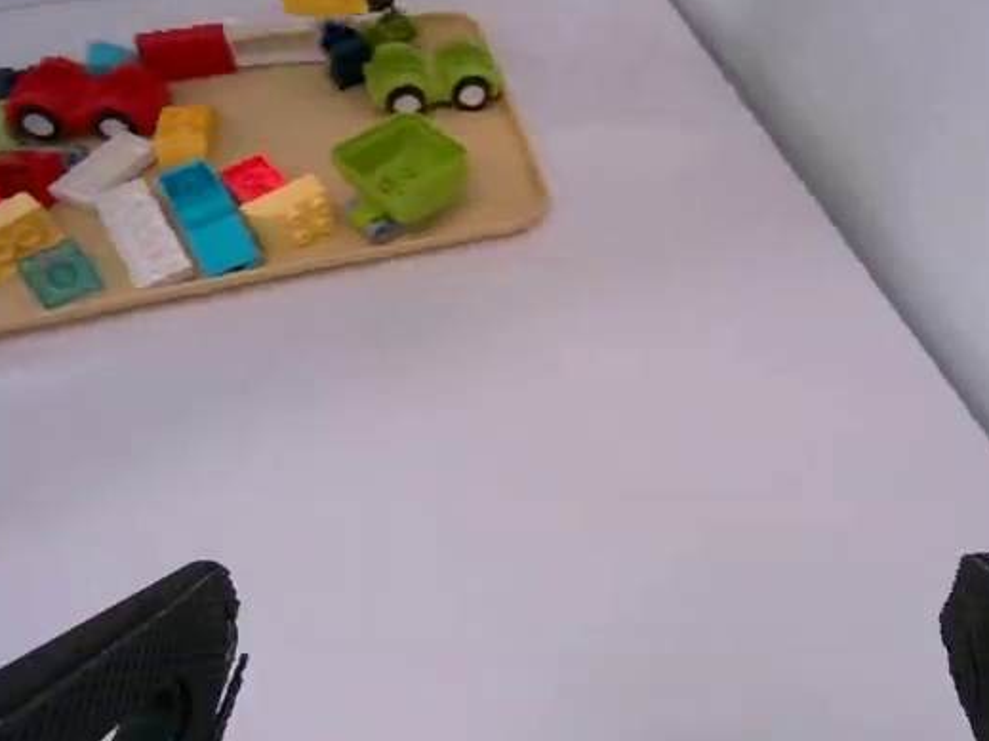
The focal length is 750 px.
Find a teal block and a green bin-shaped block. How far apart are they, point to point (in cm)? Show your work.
Teal block: at (58, 275), depth ≈ 42.8 cm
Green bin-shaped block: at (404, 166), depth ≈ 48.3 cm
Offset in the image plane ≈ 20.2 cm
Depth offset = 48.3 - 42.8 = 5.5 cm
Straight-line distance = sqrt(offset in the image plane^2 + depth offset^2) = sqrt(20.2^2 + 5.5^2) = 20.9 cm
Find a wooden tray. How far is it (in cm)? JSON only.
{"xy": [286, 113], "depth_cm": 55.5}
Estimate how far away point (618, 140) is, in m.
0.550
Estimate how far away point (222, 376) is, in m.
0.410
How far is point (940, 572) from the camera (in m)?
0.354
